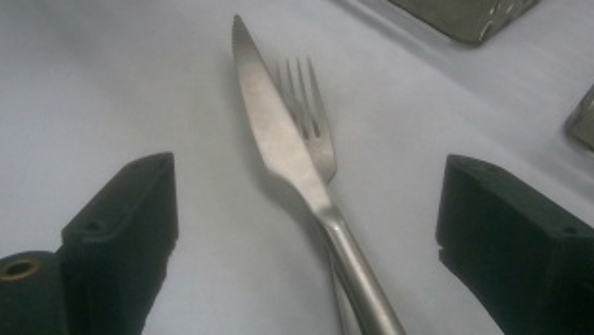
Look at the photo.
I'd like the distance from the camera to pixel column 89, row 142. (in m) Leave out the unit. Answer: 0.21
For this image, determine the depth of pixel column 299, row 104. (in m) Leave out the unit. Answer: 0.22
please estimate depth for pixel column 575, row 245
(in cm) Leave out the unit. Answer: 7
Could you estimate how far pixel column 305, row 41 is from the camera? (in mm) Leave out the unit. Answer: 245
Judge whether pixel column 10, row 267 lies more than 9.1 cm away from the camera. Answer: No
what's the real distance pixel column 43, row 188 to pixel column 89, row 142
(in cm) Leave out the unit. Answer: 3
